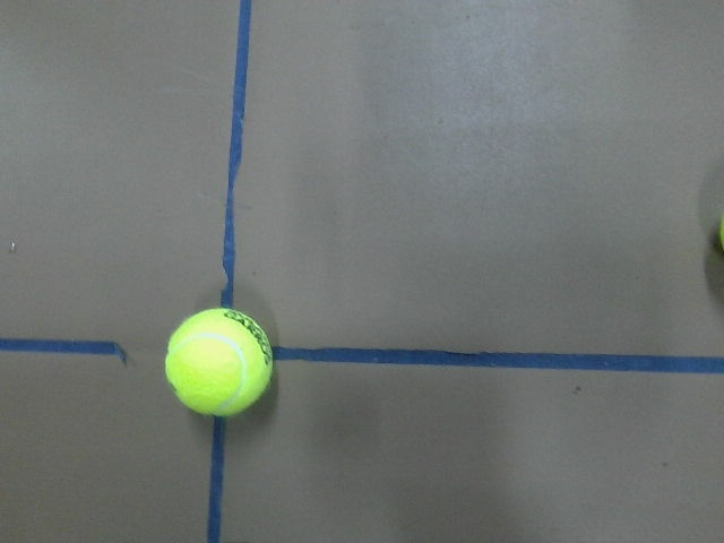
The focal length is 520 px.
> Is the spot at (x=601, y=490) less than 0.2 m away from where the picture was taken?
Nope
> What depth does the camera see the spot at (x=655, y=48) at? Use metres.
Around 0.352 m
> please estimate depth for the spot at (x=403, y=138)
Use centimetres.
Around 38.0 cm
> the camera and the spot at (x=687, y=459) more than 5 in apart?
Yep
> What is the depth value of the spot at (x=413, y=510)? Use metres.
Around 0.347 m
